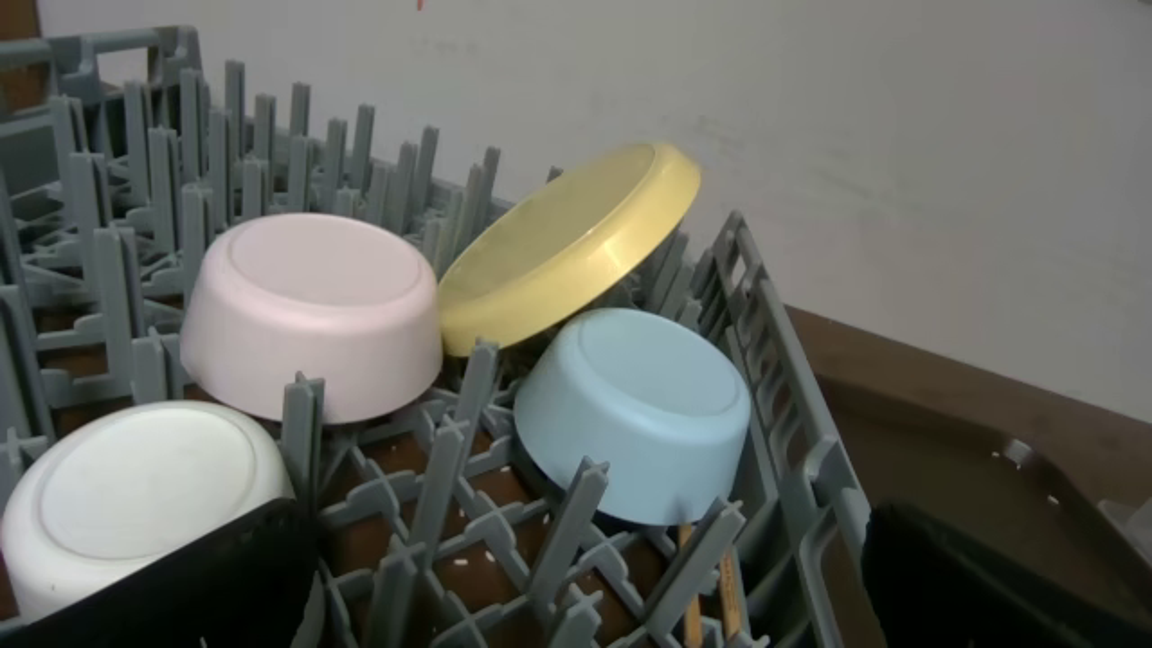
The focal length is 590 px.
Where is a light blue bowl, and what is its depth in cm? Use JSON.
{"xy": [634, 402], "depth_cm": 24.4}
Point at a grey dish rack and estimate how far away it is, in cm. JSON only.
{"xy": [141, 213], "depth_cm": 37.1}
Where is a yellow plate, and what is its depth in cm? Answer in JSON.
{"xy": [578, 234], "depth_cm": 29.1}
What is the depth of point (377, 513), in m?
0.263
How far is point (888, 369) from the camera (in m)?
0.580
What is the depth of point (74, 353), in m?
0.288
